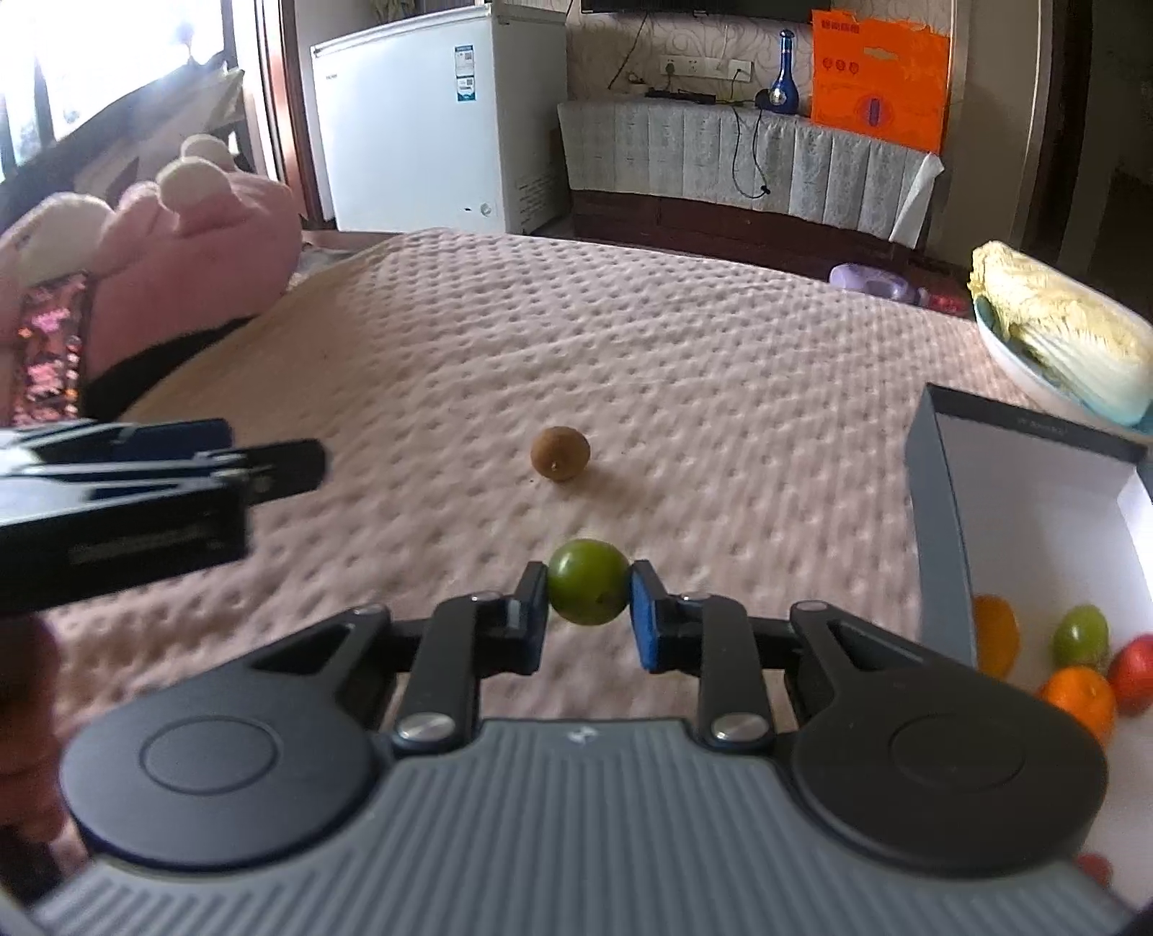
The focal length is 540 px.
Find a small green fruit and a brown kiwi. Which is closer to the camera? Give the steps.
Small green fruit: pixel (586, 582), depth ~ 13.0 cm
Brown kiwi: pixel (561, 452), depth ~ 23.3 cm
Depths: 13.0 < 23.3
Closer: small green fruit
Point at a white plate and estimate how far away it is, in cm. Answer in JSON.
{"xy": [1043, 389], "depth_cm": 25.0}
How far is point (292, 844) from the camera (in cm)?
3.4
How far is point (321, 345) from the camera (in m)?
0.346
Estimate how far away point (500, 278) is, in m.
0.421
